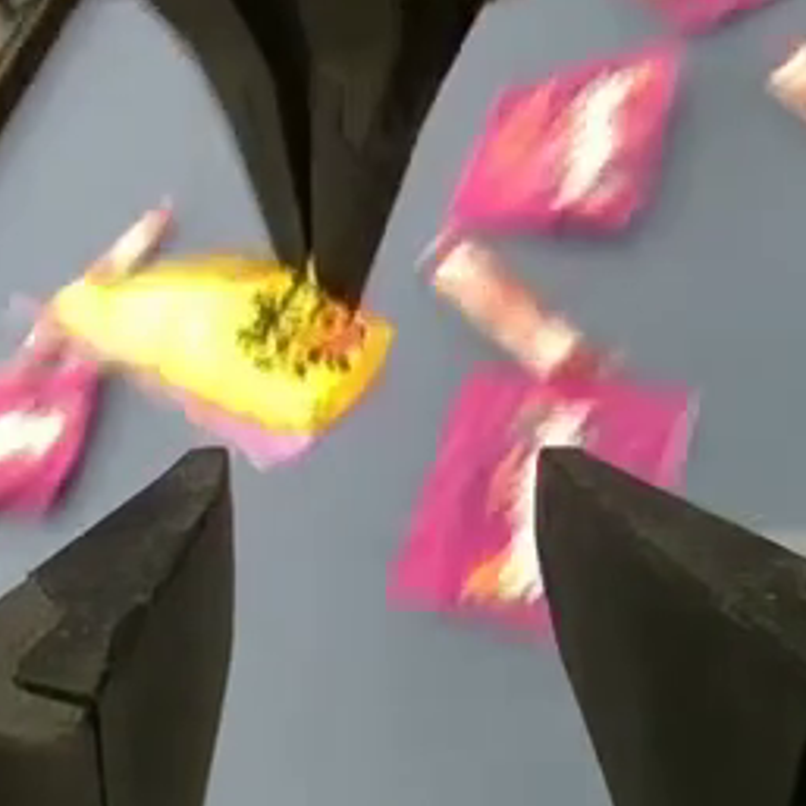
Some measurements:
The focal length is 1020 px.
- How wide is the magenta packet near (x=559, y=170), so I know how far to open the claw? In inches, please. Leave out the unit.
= 2.7
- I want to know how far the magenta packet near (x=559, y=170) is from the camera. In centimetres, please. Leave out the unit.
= 37.0
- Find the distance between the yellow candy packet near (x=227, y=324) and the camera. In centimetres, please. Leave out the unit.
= 18.6
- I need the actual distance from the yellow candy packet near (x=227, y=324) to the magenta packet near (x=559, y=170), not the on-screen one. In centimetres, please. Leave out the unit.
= 22.1
